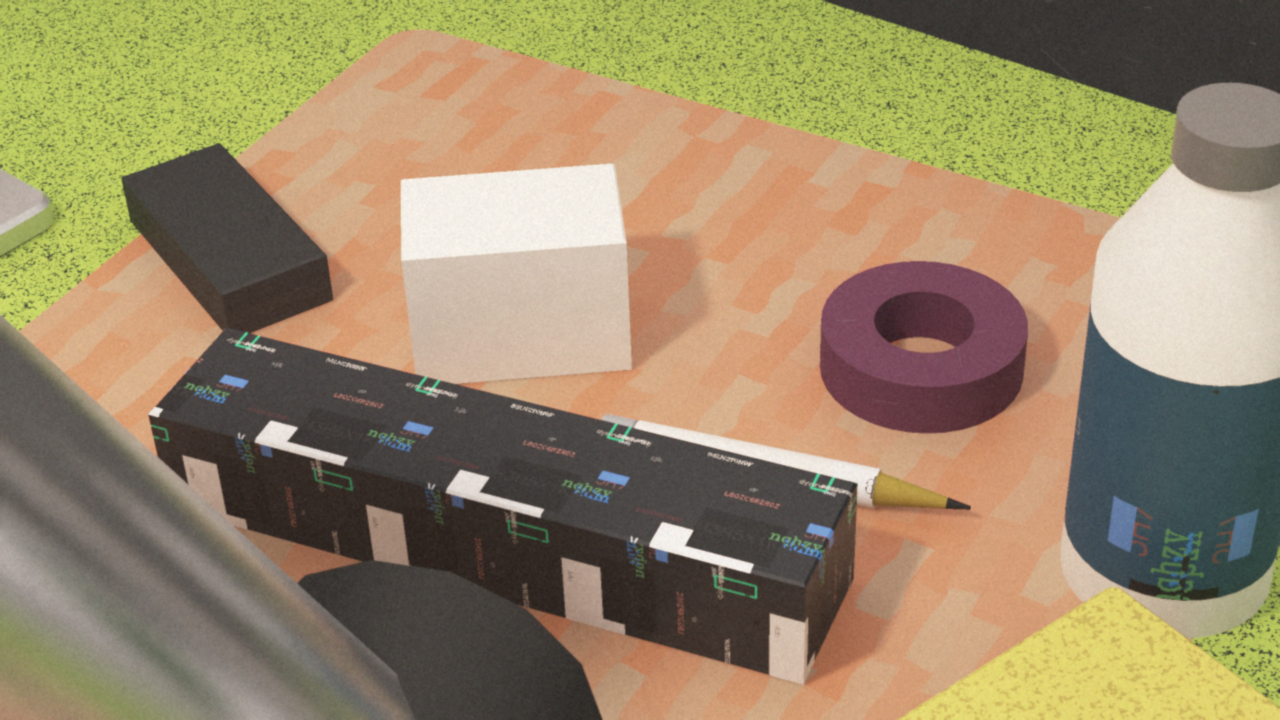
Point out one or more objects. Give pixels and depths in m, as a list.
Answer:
- block (227, 240): 0.745 m
- box (517, 500): 0.610 m

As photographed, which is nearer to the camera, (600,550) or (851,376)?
(600,550)

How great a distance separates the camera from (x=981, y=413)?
68.7 centimetres

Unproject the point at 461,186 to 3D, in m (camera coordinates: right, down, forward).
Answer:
(-0.058, -0.056, 0.709)

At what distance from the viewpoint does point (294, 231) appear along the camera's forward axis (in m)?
0.75

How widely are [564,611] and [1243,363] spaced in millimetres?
202

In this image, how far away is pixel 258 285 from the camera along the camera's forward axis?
72.8 cm

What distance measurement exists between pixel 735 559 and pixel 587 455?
60mm

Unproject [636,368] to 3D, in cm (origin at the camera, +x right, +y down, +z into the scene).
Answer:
(-0.1, 0.3, 71.7)

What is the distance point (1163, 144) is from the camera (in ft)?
2.66

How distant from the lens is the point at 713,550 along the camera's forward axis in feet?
1.94

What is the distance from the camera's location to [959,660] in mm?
611

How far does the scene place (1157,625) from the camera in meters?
0.57

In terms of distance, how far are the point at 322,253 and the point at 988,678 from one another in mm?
289

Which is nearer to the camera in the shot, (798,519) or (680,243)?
(798,519)

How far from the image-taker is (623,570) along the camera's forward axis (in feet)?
1.99

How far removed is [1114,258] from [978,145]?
254 millimetres
